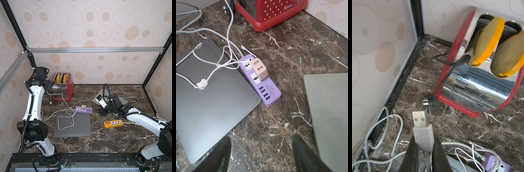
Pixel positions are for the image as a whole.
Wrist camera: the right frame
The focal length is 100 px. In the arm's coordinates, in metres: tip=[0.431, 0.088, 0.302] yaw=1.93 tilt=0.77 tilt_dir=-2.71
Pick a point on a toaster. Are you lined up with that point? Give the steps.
Toaster: pixel (478, 83)
Going straight down, the gripper lands at: (424, 140)
Gap right in the picture ≈ 0.120 m
Gap up in the picture ≈ 0.092 m
Picture right, in the arm's axes = (cos(yaw), sin(yaw)) = (cos(1.93), sin(1.93)) = (-0.352, 0.936)
Picture up, in the arm's axes = (-sin(yaw), cos(yaw)) = (-0.936, -0.352)
Move = gap right × picture right + gap up × picture up = 0.120 × (-0.352, 0.936) + 0.092 × (-0.936, -0.352) = (-0.128, 0.080) m
Target = tip + move = (0.431, 0.088) + (-0.128, 0.080) = (0.303, 0.168) m
Distance to move = √((-0.128)² + 0.080²) = 0.151 m
Lined up (within 0.02 m)? 0.151 ≥ 0.02, so no
